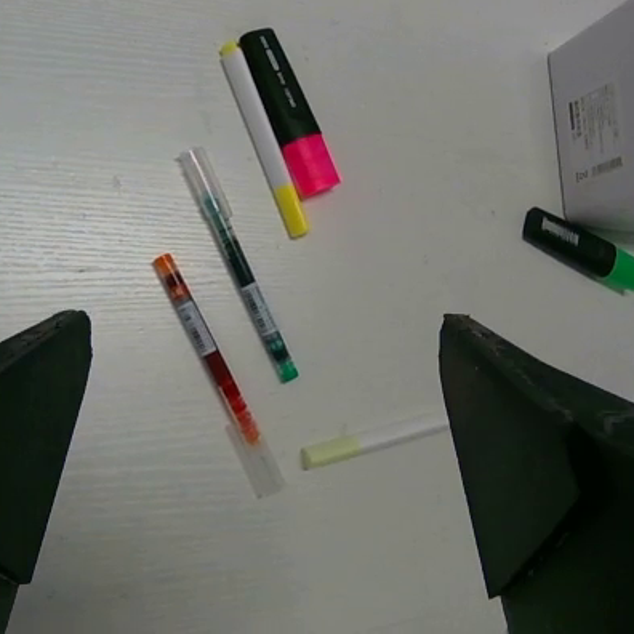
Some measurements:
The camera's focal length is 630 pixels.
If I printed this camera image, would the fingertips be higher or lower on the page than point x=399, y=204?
In the camera image, the fingertips appear lower than point x=399, y=204.
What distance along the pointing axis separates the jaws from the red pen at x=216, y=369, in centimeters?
Close to 8.3 centimeters.
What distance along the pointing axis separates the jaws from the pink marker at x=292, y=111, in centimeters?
Close to 22.2 centimeters.
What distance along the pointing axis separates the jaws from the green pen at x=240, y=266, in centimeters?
Close to 13.5 centimeters.
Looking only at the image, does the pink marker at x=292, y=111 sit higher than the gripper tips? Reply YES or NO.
YES.
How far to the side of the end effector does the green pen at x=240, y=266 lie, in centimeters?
For the green pen at x=240, y=266: 2.0 centimeters left.
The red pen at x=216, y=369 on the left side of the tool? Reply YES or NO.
YES
